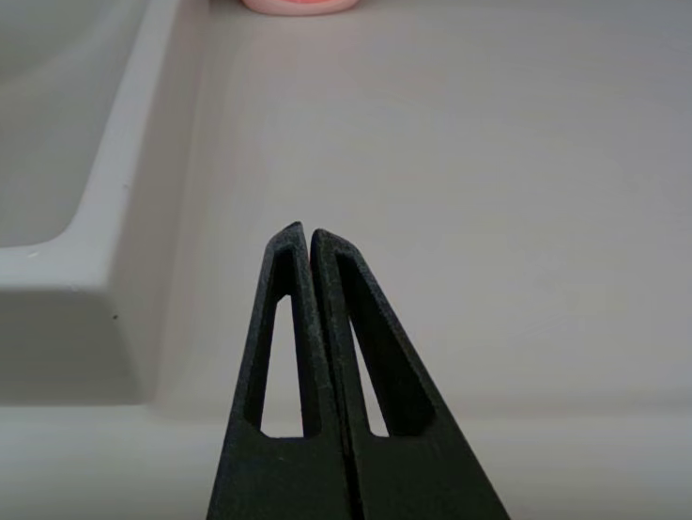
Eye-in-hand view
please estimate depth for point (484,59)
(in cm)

37.3 centimeters

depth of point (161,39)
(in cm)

26.3 centimeters

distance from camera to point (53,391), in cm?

18.2 centimeters

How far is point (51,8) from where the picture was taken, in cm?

38.5 centimeters

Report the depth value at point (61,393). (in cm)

18.3 centimeters

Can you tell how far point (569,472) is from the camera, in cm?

18.9 centimeters

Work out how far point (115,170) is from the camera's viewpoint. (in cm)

19.5 centimeters

